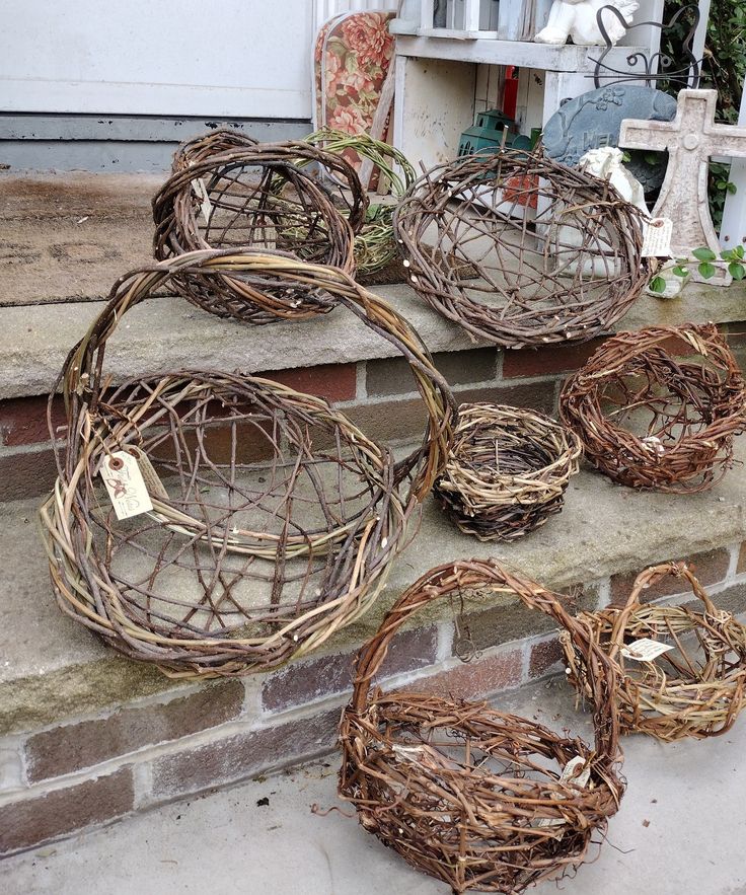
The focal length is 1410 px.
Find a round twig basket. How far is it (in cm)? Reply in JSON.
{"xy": [230, 495], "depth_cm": 178.7}
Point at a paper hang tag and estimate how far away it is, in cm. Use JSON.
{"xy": [125, 486], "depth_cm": 156.5}
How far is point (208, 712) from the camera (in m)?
1.64
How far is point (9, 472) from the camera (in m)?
1.76
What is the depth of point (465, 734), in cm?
166.2
